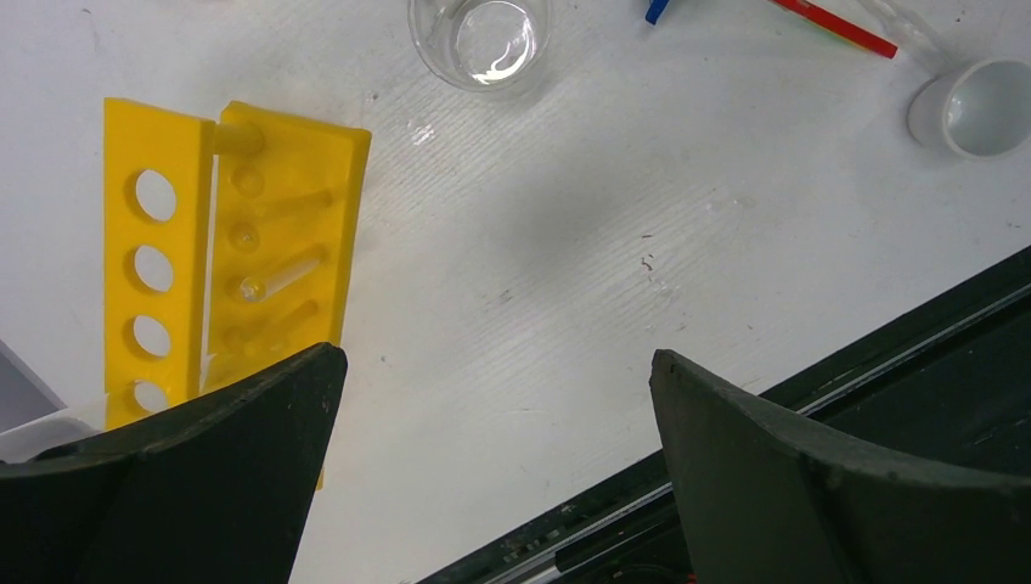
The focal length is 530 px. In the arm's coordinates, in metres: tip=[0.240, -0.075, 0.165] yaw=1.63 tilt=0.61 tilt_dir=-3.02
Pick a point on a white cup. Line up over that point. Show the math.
White cup: pixel (972, 108)
Going straight down, the gripper lands at: (519, 251)
Gap right in the picture ≈ 0.224 m
Gap up in the picture ≈ 0.077 m
Picture right, in the arm's axes = (cos(yaw), sin(yaw)) = (cos(1.63), sin(1.63)) = (-0.059, 0.998)
Picture up, in the arm's axes = (-sin(yaw), cos(yaw)) = (-0.998, -0.059)
Move = gap right * picture right + gap up * picture up = 0.224 * (-0.059, 0.998) + 0.077 * (-0.998, -0.059) = (-0.090, 0.219) m
Goal = tip + move = (0.240, -0.075) + (-0.090, 0.219) = (0.150, 0.144) m
Distance to move = sqrt((-0.090)^2 + 0.219^2) = 0.237 m
Lined up to begin with (within 0.02 m)? 0.237 >= 0.02, so no
